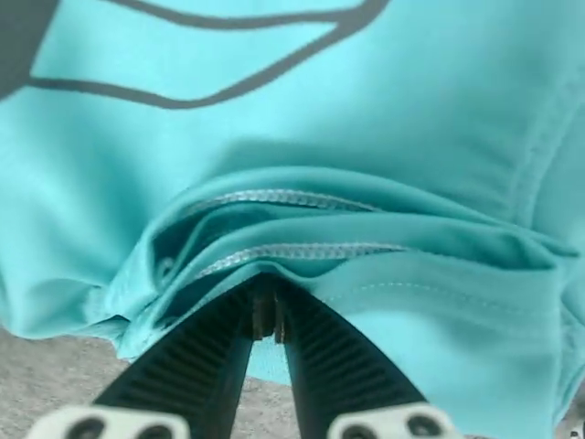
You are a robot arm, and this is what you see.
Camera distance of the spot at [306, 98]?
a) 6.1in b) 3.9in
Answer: b
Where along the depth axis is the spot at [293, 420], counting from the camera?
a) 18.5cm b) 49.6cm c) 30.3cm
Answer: a
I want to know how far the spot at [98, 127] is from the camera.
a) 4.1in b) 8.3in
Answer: a
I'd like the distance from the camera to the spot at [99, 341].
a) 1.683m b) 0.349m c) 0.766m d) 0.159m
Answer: d
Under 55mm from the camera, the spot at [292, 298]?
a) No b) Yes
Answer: a
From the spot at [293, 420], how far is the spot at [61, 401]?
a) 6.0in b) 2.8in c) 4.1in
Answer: c
